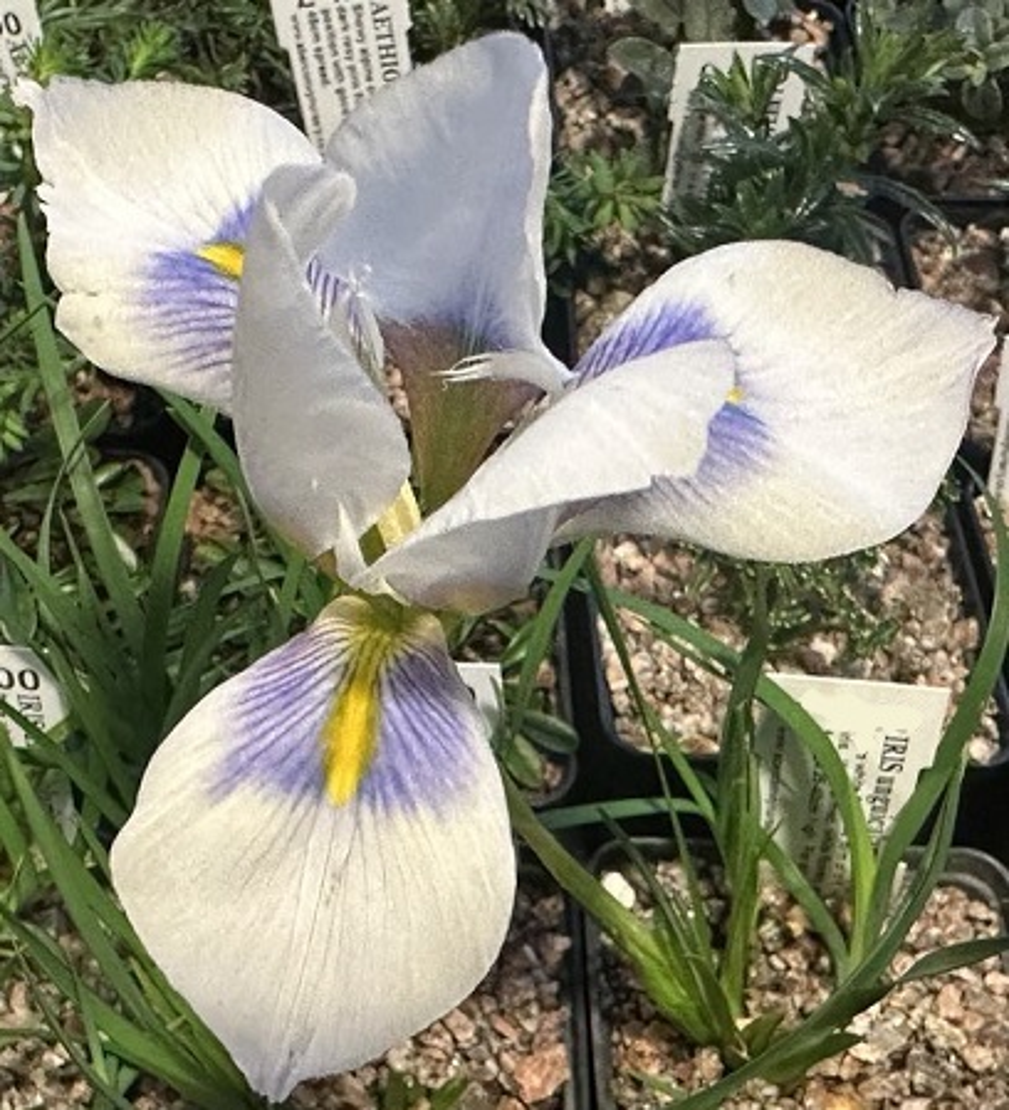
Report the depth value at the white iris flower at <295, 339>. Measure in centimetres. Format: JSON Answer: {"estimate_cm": 18.9}
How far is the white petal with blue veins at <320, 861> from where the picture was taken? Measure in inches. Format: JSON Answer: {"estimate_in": 7.6}
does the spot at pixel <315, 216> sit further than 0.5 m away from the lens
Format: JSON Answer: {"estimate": false}
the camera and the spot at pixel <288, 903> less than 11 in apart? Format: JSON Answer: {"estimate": true}
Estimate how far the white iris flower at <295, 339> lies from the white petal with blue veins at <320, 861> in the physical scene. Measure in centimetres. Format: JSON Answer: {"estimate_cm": 4.0}
